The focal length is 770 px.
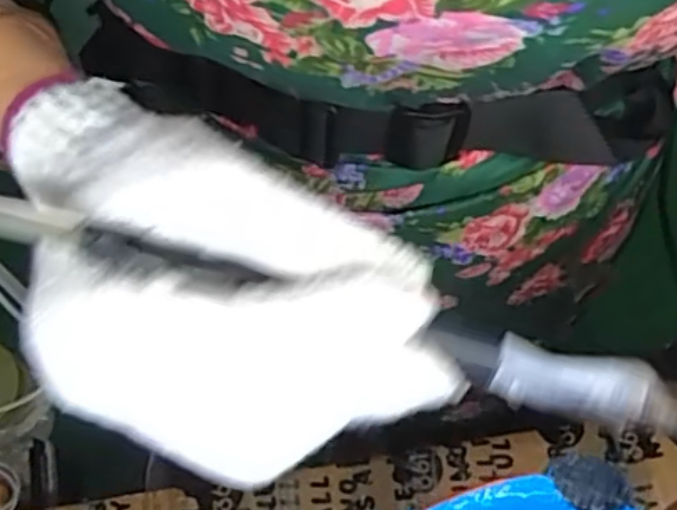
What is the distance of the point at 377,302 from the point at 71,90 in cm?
13.5

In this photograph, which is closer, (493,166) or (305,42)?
(305,42)

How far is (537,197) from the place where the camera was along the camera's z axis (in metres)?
0.366

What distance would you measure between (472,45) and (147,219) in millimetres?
106

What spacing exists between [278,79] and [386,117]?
0.201ft

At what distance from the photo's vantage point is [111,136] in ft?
0.749

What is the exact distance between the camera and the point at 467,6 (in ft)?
0.672

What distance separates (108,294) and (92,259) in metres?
0.014

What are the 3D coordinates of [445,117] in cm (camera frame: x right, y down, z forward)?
(4.2, -5.5, 30.8)

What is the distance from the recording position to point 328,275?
0.620ft

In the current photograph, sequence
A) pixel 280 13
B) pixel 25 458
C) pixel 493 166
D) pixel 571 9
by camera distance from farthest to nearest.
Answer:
pixel 25 458
pixel 493 166
pixel 280 13
pixel 571 9

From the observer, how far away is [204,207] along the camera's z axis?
0.679ft

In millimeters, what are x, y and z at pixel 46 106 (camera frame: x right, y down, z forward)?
(-95, -48, 248)

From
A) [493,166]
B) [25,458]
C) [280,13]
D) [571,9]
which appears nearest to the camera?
[571,9]

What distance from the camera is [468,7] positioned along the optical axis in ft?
0.672

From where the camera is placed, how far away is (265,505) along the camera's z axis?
1.782ft

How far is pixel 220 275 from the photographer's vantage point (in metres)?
0.199

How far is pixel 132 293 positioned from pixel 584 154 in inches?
8.48

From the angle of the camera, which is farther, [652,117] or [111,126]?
[652,117]

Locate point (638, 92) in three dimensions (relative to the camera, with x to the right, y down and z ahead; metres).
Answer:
(0.140, -0.076, 0.365)

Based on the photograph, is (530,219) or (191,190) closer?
(191,190)

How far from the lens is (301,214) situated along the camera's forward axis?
0.205 meters

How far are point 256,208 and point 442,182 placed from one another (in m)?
0.156
